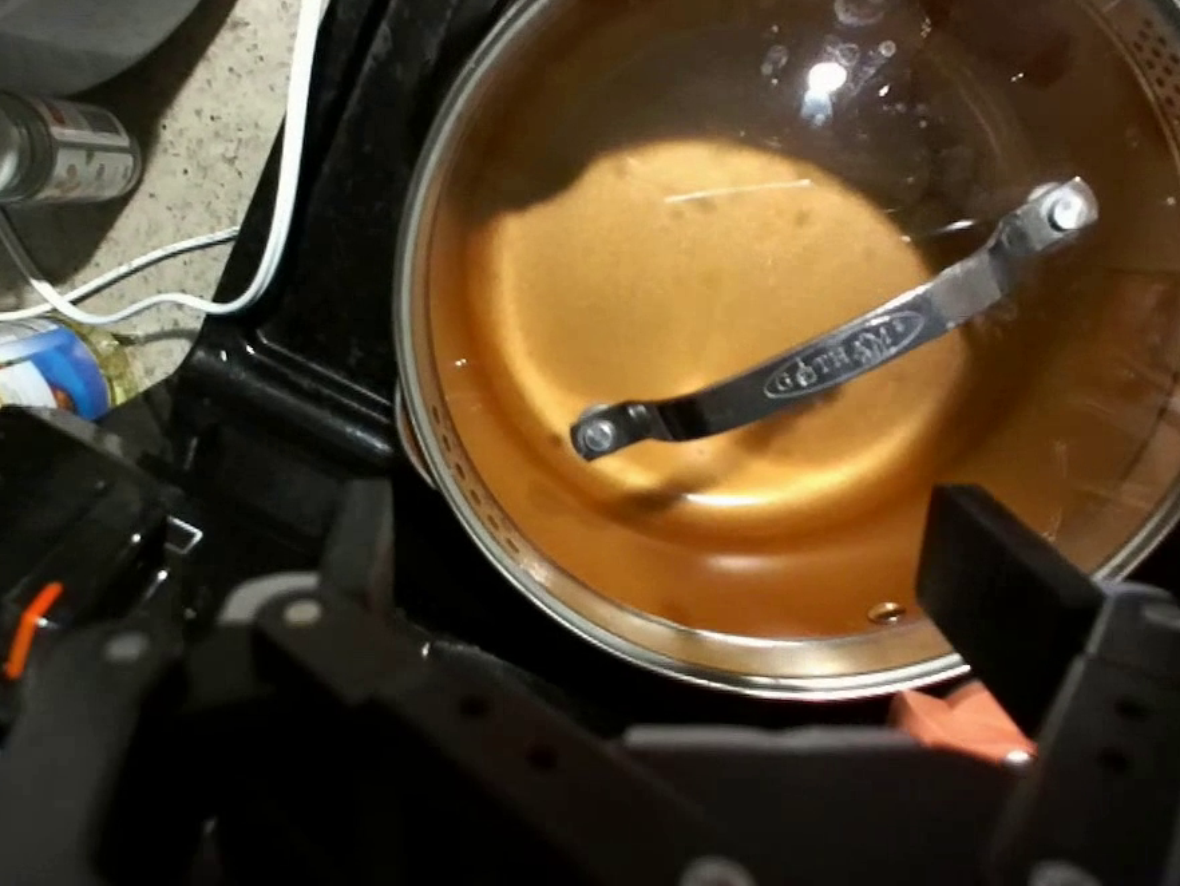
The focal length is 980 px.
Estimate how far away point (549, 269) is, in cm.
39.9
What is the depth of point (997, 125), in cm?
32.3
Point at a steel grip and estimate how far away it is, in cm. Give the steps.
Location: (840, 360)
Endpoints: (589, 461), (1098, 208)
Apparent size = √((1098 − 589)² + (461 − 208)²) = 568 px
True size ≈ 13.5 cm
Depth = focal length × true size ÷ apparent size = 980 × 13.5 ÷ 568 = 23.3 cm
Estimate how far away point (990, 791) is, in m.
0.090
